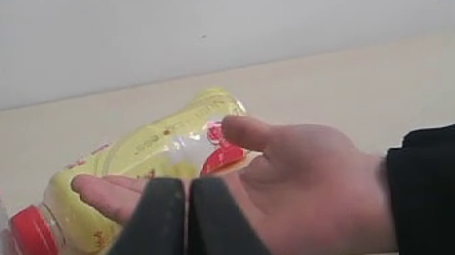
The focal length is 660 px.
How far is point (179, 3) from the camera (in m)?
0.683
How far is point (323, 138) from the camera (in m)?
0.338
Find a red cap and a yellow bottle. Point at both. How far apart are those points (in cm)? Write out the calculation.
Red cap: pixel (32, 234), depth ~ 46.1 cm
Yellow bottle: pixel (183, 147), depth ~ 50.1 cm
Offset in the image plane ~ 11.8 cm
Depth offset = 50.1 - 46.1 = 4.0 cm
Total distance = sqrt(offset in the image plane**2 + depth offset**2) = sqrt(11.8**2 + 4.0**2) = 12.5 cm
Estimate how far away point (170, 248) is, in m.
0.090
